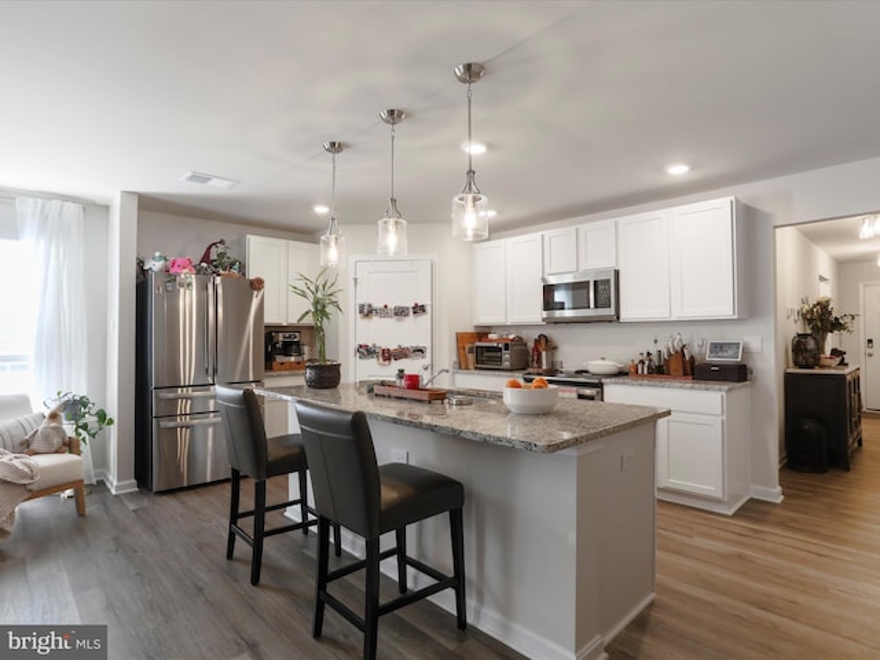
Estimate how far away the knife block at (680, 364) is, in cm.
408.6
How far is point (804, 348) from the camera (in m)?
4.914
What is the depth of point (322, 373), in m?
3.201
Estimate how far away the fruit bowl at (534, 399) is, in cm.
214.1
